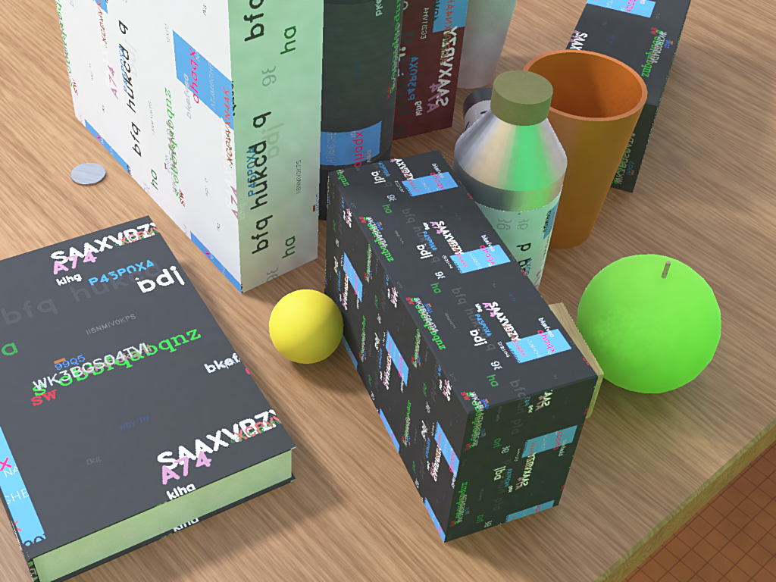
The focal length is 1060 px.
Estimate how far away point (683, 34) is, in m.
0.850
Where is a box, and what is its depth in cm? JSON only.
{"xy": [453, 344], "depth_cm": 45.9}
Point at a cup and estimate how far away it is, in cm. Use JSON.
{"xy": [588, 137], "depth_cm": 58.4}
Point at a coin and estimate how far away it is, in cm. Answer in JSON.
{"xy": [88, 174], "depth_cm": 67.4}
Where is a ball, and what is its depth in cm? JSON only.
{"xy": [306, 326], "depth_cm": 54.8}
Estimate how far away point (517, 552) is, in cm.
50.0
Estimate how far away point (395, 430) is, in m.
0.531
